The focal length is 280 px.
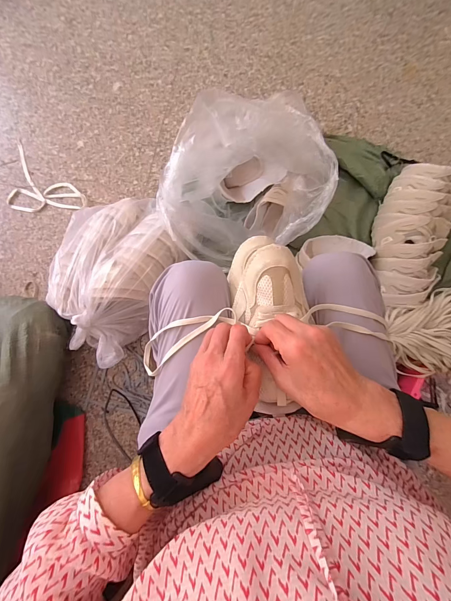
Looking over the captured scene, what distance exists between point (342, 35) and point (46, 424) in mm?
1405

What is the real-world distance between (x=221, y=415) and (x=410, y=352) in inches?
23.64

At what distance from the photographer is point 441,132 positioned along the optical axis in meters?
0.86

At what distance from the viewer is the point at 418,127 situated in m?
0.87

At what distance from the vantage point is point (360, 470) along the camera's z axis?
31.6cm

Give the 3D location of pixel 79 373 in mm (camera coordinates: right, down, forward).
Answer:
(-411, 206, 801)

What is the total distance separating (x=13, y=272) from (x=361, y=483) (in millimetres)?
983

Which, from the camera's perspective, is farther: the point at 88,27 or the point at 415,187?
the point at 88,27

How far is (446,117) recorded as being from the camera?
0.86 m

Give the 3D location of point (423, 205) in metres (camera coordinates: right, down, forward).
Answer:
(0.494, -0.238, 0.712)

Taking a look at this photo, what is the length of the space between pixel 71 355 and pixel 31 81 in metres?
0.92

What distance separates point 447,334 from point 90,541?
2.561 ft

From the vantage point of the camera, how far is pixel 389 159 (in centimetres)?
84.3

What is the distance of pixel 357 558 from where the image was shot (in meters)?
0.21

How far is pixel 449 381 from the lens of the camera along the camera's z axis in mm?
807

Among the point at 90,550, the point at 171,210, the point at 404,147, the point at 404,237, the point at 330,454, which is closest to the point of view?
the point at 90,550

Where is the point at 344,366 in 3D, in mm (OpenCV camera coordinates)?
(118, 66, 286)

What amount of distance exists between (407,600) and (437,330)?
2.089 feet

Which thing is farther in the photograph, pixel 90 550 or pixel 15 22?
pixel 15 22

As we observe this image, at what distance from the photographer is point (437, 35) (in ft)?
2.91

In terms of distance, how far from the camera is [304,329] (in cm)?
28.9

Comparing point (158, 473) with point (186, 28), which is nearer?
point (158, 473)

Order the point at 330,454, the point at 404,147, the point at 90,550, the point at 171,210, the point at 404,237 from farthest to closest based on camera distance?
the point at 404,147 > the point at 404,237 > the point at 171,210 > the point at 330,454 > the point at 90,550
